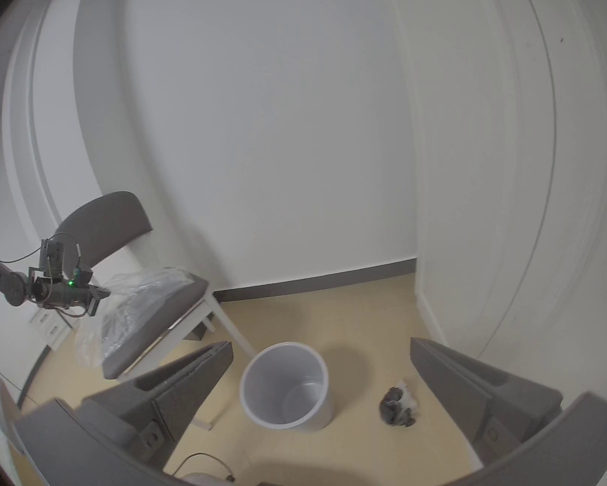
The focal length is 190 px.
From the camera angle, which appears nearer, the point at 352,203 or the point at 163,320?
the point at 163,320

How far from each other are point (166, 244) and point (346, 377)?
0.958 m

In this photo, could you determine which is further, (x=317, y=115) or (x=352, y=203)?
(x=352, y=203)

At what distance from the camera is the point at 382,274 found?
35.74 inches

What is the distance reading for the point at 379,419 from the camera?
41.6 cm

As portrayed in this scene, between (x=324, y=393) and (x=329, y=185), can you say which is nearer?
(x=324, y=393)

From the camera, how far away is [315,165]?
69.7 cm

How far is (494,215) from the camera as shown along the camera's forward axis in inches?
8.16

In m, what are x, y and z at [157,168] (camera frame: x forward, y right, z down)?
(0.744, -0.681, -0.345)

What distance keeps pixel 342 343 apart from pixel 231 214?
0.715m

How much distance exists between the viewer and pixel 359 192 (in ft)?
2.399

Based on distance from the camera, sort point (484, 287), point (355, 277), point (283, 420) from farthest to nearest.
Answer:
1. point (355, 277)
2. point (283, 420)
3. point (484, 287)

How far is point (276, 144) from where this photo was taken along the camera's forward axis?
2.200 feet

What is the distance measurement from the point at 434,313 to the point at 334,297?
1.618ft

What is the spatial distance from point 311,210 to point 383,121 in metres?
0.439

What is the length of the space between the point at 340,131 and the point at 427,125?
0.344 meters

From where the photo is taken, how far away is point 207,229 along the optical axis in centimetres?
88.4

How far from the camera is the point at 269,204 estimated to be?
0.793m

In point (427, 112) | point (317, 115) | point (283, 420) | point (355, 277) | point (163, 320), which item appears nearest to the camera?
point (427, 112)

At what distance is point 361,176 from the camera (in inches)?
27.50

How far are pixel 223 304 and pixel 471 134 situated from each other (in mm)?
1290

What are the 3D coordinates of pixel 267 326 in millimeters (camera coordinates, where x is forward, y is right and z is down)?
(873, -177, 398)

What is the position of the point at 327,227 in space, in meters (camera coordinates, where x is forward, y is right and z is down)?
(0.819, 0.104, -0.068)
